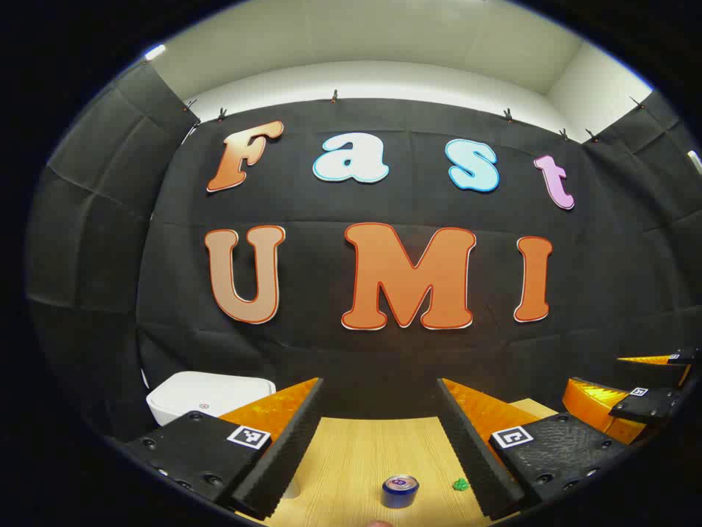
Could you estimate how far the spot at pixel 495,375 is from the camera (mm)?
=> The estimated depth of the spot at pixel 495,375 from the camera is 613 mm.
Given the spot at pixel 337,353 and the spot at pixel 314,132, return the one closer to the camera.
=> Measured from the camera, the closer of the spot at pixel 337,353 and the spot at pixel 314,132 is the spot at pixel 337,353.
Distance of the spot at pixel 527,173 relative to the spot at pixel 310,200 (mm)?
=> The actual distance between the spot at pixel 310,200 and the spot at pixel 527,173 is close to 833 mm.
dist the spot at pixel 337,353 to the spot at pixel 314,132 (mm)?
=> Measured point to point, the spot at pixel 337,353 and the spot at pixel 314,132 are 923 mm apart.
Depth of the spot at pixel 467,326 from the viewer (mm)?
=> The depth of the spot at pixel 467,326 is 636 mm.
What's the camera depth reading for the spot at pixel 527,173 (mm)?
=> The distance from the camera to the spot at pixel 527,173 is 669 mm.
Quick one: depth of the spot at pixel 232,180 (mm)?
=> The camera is separated from the spot at pixel 232,180 by 799 mm.
